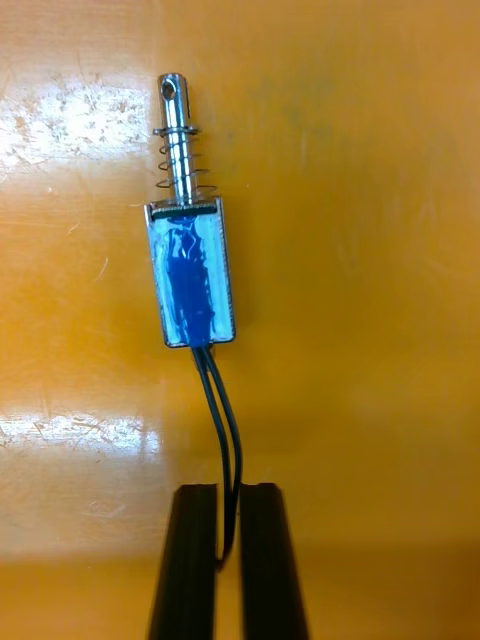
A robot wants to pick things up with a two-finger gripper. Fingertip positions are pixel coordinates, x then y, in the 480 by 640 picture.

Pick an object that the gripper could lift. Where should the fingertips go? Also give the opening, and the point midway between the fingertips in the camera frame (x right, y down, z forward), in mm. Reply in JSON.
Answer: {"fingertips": [[103, 227], [275, 217]], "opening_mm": 37, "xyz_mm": [-9, -19, 86]}

